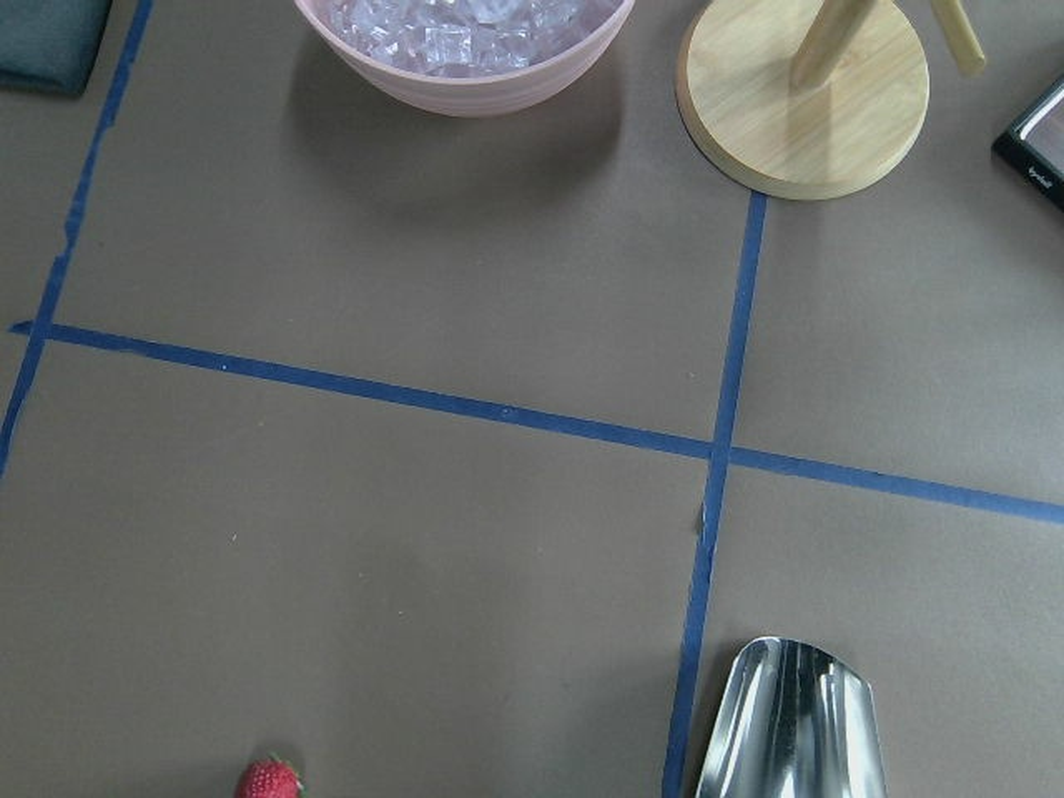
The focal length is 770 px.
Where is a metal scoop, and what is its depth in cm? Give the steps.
Pixel: (795, 735)
Edge pixels: (717, 717), (873, 717)
Apparent size = 873 - 717 = 156 px
Actual size ≈ 8.0 cm
Depth = focal length * actual size / apparent size = 770 * 8.0 / 156 = 39.5 cm
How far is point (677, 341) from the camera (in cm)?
44.0
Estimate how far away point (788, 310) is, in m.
0.443
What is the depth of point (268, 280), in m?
0.450
